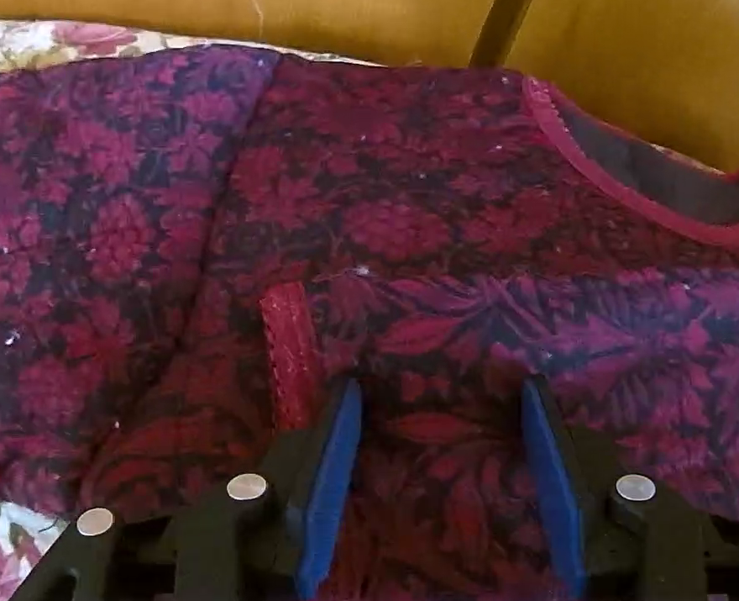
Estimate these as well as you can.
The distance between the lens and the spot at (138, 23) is 0.260 metres.
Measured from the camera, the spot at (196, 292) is 0.135 metres away.
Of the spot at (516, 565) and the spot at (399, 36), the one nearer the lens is the spot at (516, 565).
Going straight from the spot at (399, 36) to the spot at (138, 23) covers 0.162 metres.
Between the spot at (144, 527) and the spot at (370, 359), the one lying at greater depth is the spot at (370, 359).
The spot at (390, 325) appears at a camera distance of 0.112 metres.
